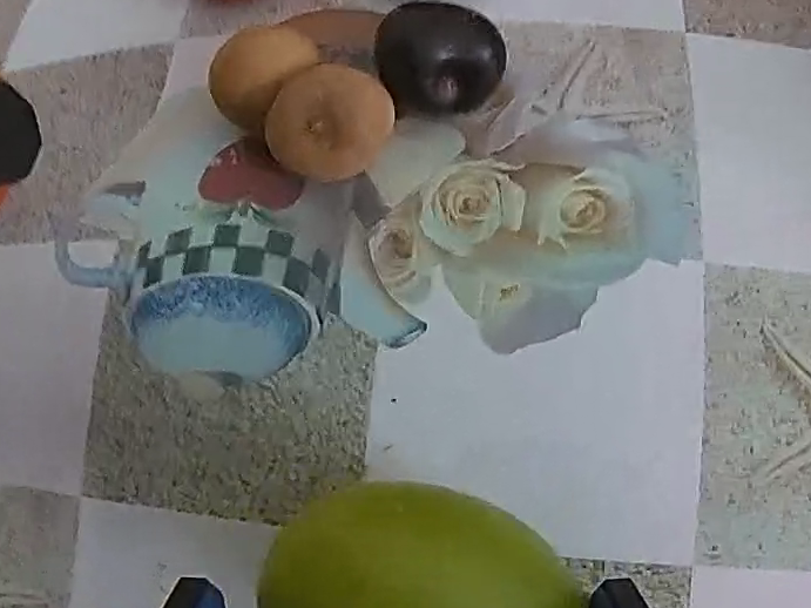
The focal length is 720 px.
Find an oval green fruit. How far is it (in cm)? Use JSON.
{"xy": [399, 594], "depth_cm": 10.0}
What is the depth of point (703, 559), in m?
0.128
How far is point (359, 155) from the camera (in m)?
0.140
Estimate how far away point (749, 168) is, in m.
0.139
